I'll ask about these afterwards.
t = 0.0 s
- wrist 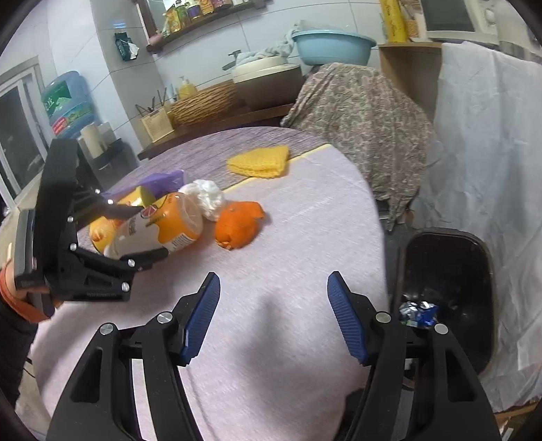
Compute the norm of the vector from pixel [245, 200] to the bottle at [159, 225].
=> 12.1 cm
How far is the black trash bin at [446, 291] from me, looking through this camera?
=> 38.8 cm
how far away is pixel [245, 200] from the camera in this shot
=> 28.1 cm
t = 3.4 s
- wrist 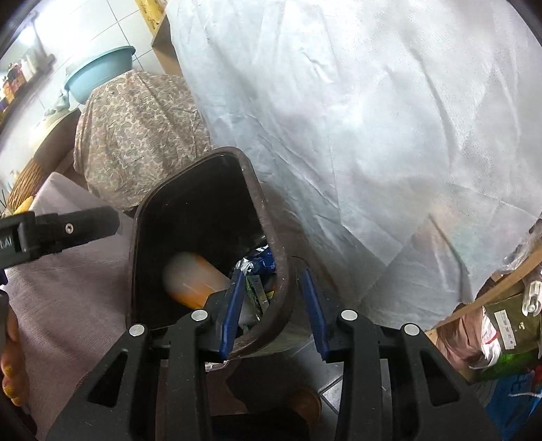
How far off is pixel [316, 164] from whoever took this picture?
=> 18.4 cm
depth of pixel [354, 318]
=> 7.1 cm
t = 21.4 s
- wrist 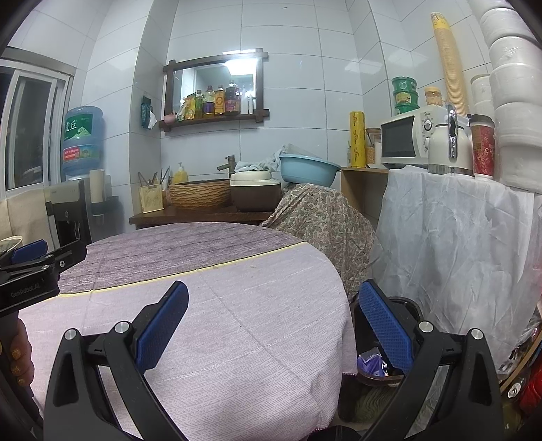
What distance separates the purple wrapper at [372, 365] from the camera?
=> 43.5 cm
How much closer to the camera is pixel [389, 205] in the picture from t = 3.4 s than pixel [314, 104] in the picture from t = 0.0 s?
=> 52.3 cm
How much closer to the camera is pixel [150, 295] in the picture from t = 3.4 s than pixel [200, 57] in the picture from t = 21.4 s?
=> 89.2 cm
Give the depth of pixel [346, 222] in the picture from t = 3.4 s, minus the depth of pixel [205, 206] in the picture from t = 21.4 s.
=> -86.6 cm
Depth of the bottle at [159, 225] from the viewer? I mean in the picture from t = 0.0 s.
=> 19.4 cm
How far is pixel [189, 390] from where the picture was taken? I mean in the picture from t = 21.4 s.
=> 15.7 cm
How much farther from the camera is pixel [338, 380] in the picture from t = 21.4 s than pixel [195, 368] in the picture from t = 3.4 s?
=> 14.4 cm
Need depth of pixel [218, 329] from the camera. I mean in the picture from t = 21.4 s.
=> 26.0 cm
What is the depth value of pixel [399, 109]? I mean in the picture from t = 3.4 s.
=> 8.9 cm
